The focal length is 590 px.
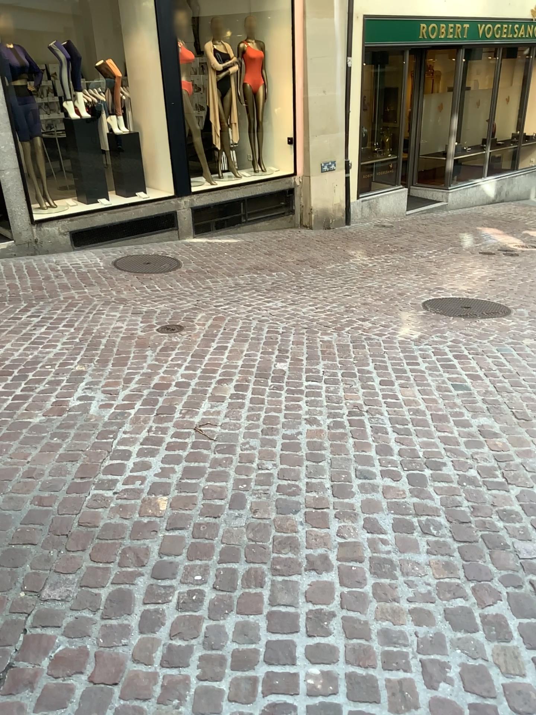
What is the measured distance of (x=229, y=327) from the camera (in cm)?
428

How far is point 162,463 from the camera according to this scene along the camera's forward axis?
2.57 m

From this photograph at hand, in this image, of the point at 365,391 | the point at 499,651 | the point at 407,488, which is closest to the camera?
the point at 499,651

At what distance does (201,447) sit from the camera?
2701 millimetres

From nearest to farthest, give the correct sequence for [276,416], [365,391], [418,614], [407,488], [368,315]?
[418,614] < [407,488] < [276,416] < [365,391] < [368,315]

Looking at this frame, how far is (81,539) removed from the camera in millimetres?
2133

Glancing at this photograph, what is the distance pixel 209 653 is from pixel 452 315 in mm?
3457

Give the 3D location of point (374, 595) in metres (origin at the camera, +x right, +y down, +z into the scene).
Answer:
(0.34, 0.77, 1.90)

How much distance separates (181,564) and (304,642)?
0.51 meters

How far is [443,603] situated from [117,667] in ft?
3.29

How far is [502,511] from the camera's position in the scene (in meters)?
2.29

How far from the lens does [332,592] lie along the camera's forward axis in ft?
6.26

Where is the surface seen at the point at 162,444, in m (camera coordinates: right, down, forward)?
(-0.49, 0.41, 2.71)

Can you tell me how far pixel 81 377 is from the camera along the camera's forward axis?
3391mm

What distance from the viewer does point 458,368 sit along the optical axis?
141 inches

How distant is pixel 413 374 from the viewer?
3.51 meters

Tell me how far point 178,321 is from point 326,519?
8.15ft

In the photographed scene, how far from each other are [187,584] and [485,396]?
6.55ft

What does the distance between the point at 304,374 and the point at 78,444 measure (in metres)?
1.36

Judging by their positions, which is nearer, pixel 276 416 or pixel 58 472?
pixel 58 472

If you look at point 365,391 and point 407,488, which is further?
point 365,391

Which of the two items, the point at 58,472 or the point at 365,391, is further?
the point at 365,391

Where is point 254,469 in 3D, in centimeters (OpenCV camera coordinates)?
(-6, 49, 254)
